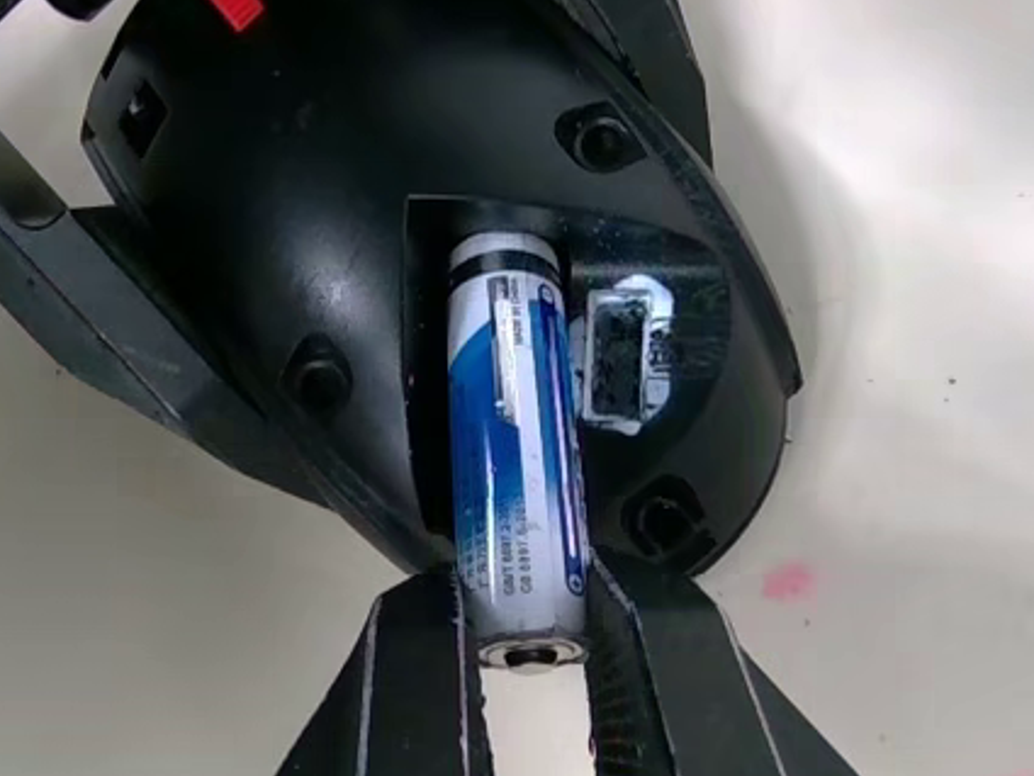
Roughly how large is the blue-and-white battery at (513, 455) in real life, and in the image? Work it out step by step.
Actual span ≈ 4.9 cm
Opposite edges: (494, 235), (533, 669)
Span in the image = sqrt((533 - 494)^2 + (669 - 235)^2) = 436 px
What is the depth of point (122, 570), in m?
0.147
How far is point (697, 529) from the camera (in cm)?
11.5
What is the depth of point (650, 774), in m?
0.067
